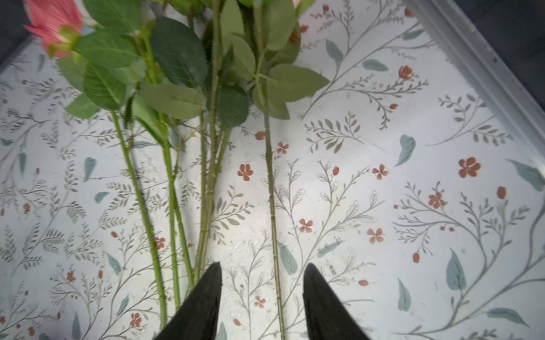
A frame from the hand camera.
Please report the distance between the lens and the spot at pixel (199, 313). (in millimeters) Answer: 62 mm.
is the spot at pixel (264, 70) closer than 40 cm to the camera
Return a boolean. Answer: True
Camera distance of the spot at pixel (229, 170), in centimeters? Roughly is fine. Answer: 21 cm.
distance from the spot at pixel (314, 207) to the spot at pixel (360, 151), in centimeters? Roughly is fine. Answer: 7 cm.
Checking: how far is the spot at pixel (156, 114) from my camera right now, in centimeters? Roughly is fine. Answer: 19 cm.
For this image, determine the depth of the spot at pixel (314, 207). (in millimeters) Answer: 187 mm.
